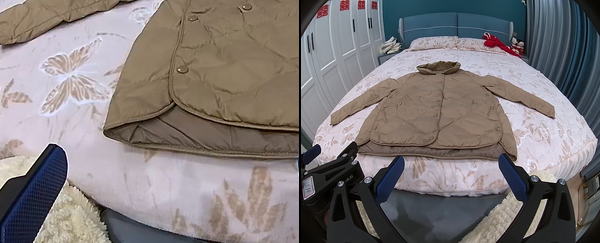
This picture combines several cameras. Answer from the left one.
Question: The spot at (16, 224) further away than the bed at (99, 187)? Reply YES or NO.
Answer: NO

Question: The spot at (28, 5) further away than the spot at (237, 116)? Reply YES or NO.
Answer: YES

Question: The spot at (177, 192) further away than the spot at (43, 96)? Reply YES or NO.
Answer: NO

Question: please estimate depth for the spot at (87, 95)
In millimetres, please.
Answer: 348

